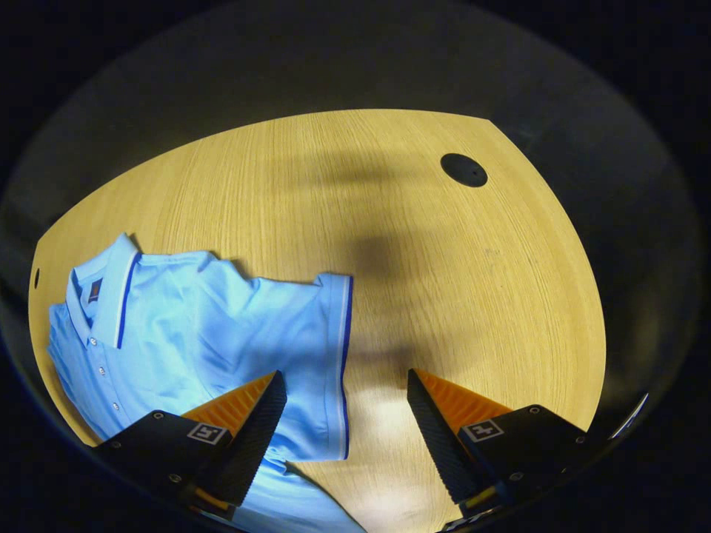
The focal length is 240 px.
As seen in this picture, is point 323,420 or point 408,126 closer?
point 323,420

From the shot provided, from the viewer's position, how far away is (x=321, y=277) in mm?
161

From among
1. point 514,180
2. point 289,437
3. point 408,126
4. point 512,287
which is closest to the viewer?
point 289,437

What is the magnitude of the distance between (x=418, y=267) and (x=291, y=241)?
0.312 feet

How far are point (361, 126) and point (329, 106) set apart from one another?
0.214 ft

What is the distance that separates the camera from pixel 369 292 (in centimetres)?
15.8

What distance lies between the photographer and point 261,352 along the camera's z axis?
140 mm

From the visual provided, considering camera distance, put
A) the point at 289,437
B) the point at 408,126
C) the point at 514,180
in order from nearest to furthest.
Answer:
the point at 289,437 → the point at 514,180 → the point at 408,126

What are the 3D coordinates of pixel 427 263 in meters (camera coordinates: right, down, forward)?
(0.053, -0.003, 0.168)

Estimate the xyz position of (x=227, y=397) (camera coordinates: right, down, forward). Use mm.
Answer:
(-66, 77, 94)

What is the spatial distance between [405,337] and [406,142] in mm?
228

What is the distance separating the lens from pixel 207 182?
0.200 meters

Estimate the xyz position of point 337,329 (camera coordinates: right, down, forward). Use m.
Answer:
(-0.011, 0.045, 0.147)

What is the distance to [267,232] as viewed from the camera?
0.175 meters

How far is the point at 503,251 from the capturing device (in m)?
0.175

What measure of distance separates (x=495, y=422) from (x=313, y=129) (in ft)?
1.072

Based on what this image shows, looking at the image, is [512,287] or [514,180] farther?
[514,180]

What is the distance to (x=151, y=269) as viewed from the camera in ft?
0.519

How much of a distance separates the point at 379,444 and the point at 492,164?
0.327 m

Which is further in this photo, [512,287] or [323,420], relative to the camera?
[512,287]

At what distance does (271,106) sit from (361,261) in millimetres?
259

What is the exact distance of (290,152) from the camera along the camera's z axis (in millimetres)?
218

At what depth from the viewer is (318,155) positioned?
0.216 meters
